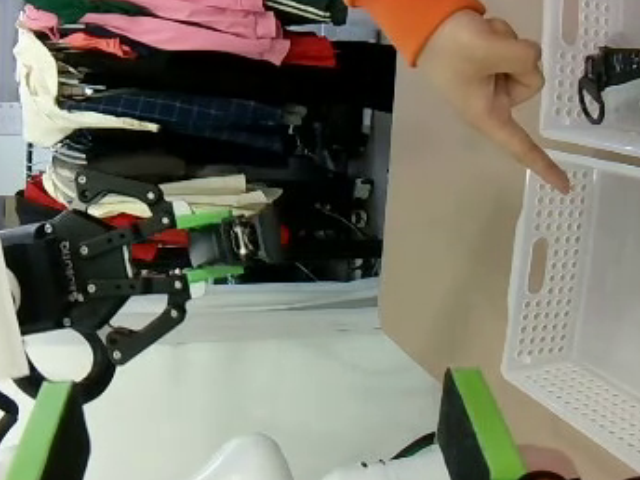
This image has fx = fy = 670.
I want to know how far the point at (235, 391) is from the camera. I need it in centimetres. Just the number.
196.9
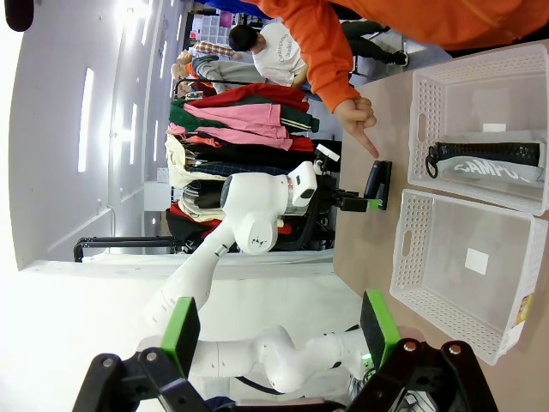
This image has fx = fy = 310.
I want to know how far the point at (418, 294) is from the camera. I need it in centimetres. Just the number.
55.4
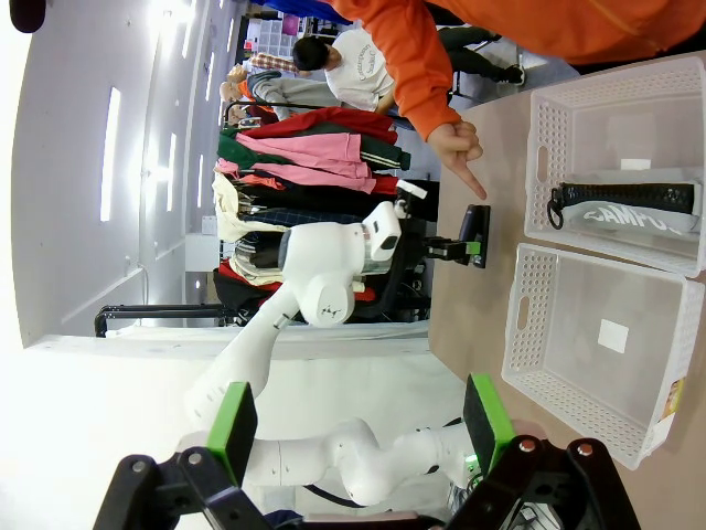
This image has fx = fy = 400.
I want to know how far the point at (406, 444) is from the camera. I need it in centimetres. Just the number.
88.9
